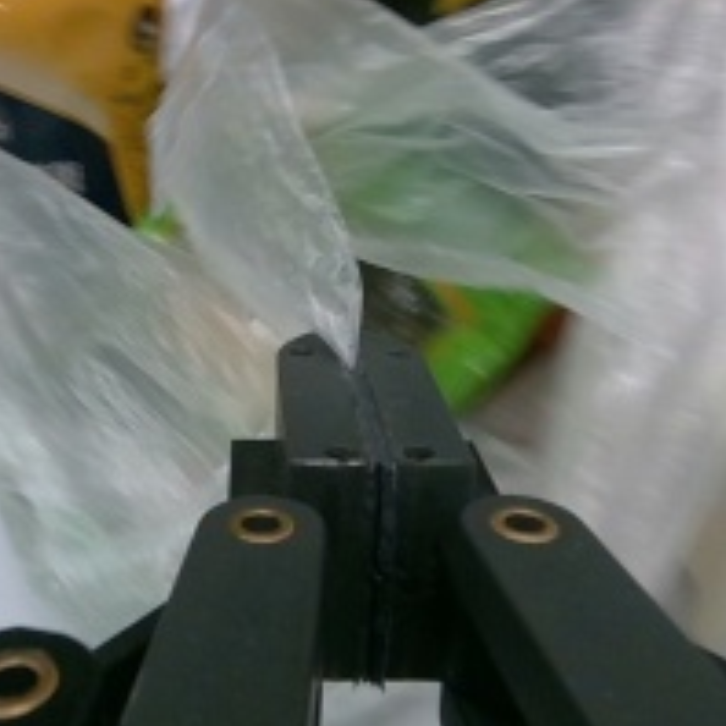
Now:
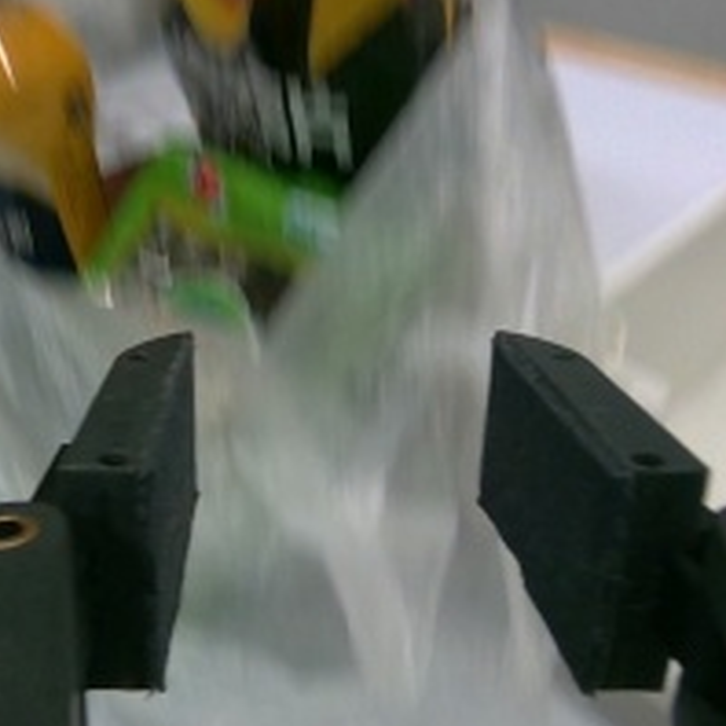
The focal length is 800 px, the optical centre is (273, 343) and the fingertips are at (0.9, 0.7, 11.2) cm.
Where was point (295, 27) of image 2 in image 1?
out of view
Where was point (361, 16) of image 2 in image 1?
out of view
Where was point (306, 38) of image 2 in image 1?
out of view
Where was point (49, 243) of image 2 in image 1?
[99, 178]
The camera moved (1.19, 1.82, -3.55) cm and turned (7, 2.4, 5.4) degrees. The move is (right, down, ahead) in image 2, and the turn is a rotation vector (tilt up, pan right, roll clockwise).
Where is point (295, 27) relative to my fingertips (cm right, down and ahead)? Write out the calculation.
Same point in image 1: out of view, so can't triangulate
Estimated depth: about 20.7 cm
Right of the camera = (x - centre x) * depth / focal length = (295 - 273) * 20.7 / 800 = 0.6 cm
Down from the camera = (y - centre y) * depth / focal length = (27 - 343) * 20.7 / 800 = -8.2 cm
From the fingertips = (right, down, depth) - fingertips = (0.6, -8.2, 20.7) - (0.9, 0.7, 11.2) = (-0.3, -8.9, 9.5) cm
Between the fingers? no
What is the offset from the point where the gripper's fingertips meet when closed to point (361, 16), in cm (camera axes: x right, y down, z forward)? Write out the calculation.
Same point in image 1: out of view, so can't triangulate
Estimated depth: about 19.9 cm
Right of the camera = (x - centre x) * depth / focal length = (361 - 273) * 19.9 / 800 = 2.2 cm
Down from the camera = (y - centre y) * depth / focal length = (16 - 343) * 19.9 / 800 = -8.1 cm
From the fingertips = (right, down, depth) - fingertips = (2.2, -8.1, 19.9) - (0.9, 0.7, 11.2) = (1.3, -8.8, 8.7) cm
Between the fingers? no
